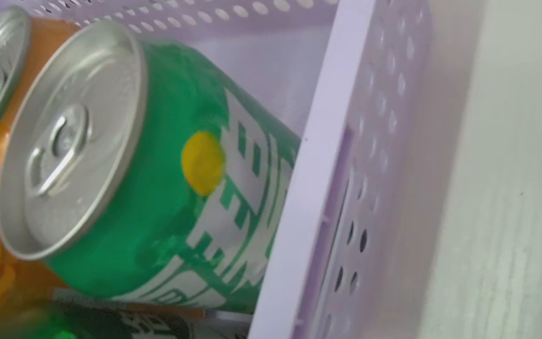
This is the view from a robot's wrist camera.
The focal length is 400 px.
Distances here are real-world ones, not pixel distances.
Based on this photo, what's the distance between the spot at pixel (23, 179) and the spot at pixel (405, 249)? Best guess: 134 mm.
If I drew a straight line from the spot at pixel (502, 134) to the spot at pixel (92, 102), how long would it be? They're about 146 mm apart.
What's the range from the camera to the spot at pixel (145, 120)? Looks like 80 mm.
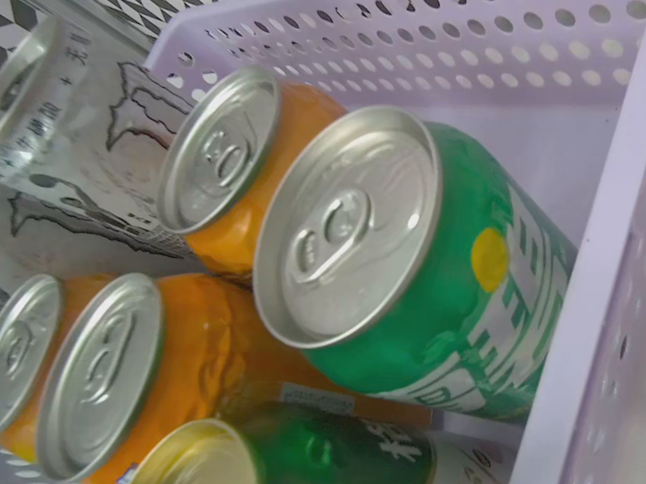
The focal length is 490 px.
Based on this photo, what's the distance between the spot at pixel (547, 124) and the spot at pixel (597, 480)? Best guess: 156 mm.
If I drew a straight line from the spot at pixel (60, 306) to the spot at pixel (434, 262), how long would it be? They're about 155 mm apart.
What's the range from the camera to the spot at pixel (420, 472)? Looks like 121 mm.
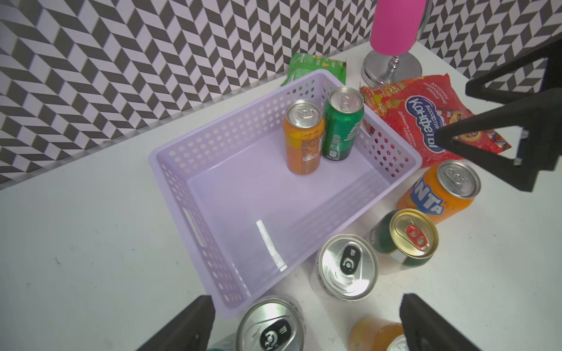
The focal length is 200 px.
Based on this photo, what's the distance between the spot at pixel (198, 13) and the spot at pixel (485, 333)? Best guess: 660 mm.
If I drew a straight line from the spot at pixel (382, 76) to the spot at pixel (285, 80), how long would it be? They're about 238 mm apart.
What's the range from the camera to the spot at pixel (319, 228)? Looks like 340 mm.
